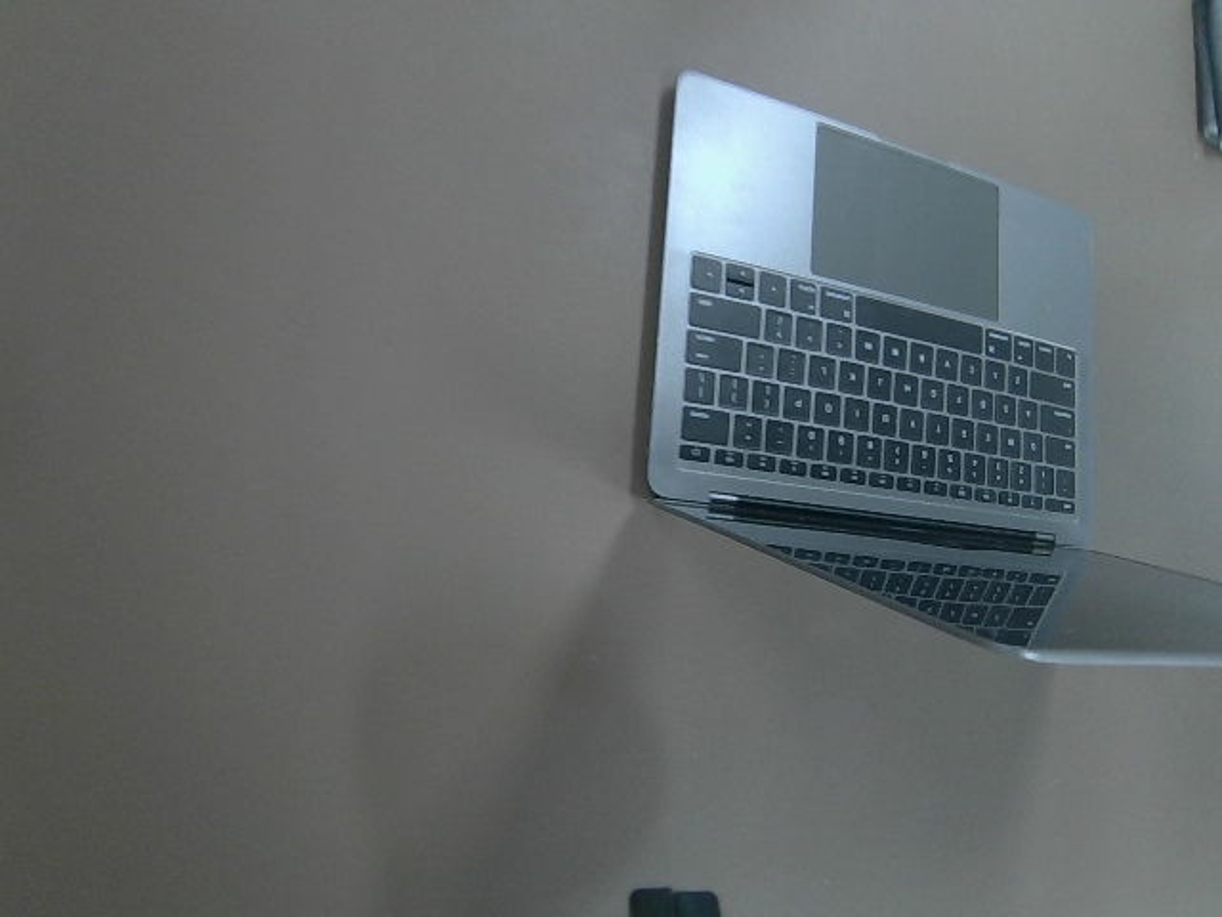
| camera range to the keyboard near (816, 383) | 45.2cm. |
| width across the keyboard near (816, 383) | 10.4cm. |
